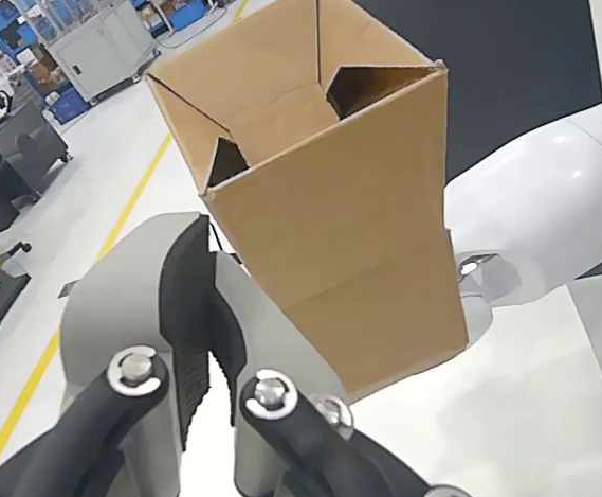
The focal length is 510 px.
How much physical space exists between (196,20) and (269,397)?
6699 mm

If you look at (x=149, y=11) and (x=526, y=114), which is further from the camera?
(x=149, y=11)

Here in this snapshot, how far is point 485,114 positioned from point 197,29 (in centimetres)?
544.6

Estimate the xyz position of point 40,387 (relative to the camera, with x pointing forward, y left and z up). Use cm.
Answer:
(209.3, 115.9, -62.6)

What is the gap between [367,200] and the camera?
0.174m

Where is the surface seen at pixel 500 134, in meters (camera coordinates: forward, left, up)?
(1.155, -0.419, 0.242)

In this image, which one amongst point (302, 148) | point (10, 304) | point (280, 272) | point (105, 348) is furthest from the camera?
point (10, 304)

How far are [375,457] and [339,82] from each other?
5.43 inches

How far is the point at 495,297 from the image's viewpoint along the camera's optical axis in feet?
1.306

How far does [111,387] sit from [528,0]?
1.109 meters

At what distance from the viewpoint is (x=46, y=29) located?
5.309 m

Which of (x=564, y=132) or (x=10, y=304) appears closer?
(x=564, y=132)

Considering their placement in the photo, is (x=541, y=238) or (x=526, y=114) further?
(x=526, y=114)

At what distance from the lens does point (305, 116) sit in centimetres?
18.8

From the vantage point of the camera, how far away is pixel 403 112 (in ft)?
0.514

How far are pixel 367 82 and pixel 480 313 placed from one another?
256 mm

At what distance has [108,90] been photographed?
589.6 centimetres

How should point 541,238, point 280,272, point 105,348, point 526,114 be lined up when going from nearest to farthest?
point 105,348, point 280,272, point 541,238, point 526,114

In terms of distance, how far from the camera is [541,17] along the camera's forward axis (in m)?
1.002

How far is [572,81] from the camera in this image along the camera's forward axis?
107.8 cm

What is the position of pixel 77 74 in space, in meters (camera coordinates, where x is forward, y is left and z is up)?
(5.556, 2.569, 2.034)

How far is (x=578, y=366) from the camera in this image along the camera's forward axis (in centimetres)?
54.2
